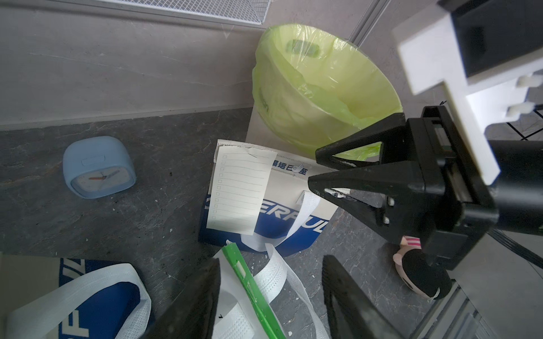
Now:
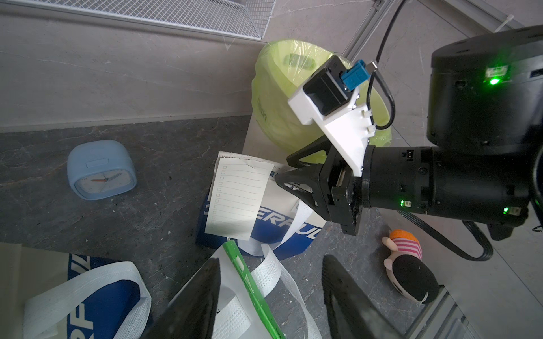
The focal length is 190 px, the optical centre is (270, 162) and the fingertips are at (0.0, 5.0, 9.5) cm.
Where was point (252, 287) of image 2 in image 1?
[255, 296]
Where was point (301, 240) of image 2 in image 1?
[307, 234]
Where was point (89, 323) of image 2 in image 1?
[84, 330]
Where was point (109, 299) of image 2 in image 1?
[107, 303]
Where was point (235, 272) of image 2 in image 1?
[236, 279]
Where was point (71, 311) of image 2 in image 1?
[63, 320]
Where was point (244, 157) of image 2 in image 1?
[245, 145]
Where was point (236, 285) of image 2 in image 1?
[237, 291]
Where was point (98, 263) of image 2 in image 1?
[93, 266]
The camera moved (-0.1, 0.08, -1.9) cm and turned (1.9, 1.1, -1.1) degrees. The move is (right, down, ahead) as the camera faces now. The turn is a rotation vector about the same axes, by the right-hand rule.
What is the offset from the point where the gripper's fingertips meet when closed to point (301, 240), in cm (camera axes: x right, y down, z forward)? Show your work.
Match in image 1: (307, 234)
Lens distortion: small
Without the rotation = (307, 234) rotated by (-1.9, -1.1, 1.1) degrees = (302, 242)
Parallax in y = 242 - 240 = 2 px, too small to triangulate
Estimated depth ≈ 34.3 cm
Right of the camera ≈ 5.5 cm
Down from the camera ≈ 13.3 cm
Offset = (right, down, depth) - fingertips = (5.5, 13.3, 34.3) - (0.0, 5.0, 9.5) = (5.5, 8.3, 24.8) cm
Between the fingers? no
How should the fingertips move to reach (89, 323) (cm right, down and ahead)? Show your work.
Match in image 1: (84, 330)
Lens distortion: small
Without the rotation = (84, 330) rotated by (-1.9, -1.1, 1.1) degrees = (67, 341)
Parallax in x = 67 - 89 = -22 px
Pixels from centre = 67 - 270 = -203 px
Depth = (focal length × move right - pixels from centre × move ahead) / parallax = (190 × (-0.1) - (-203) × (-1.9)) / (-22) = (-19 - 385.7) / (-22) = -404.7 / (-22) = 18.4 cm
Right of the camera ≈ -17.5 cm
Down from the camera ≈ 14.6 cm
Offset = (right, down, depth) - fingertips = (-17.5, 14.6, 18.4) - (0.0, 5.0, 9.5) = (-17.5, 9.6, 8.9) cm
Between the fingers? no
